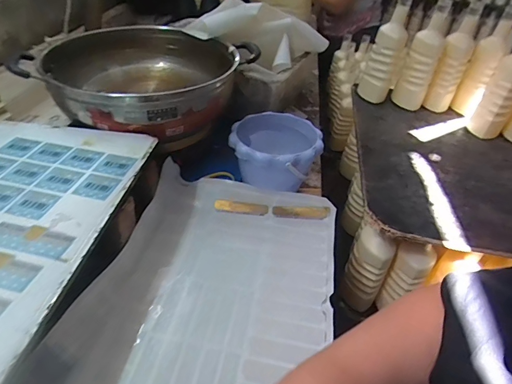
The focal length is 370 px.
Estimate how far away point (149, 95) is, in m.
0.613
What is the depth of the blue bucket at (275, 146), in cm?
66.1
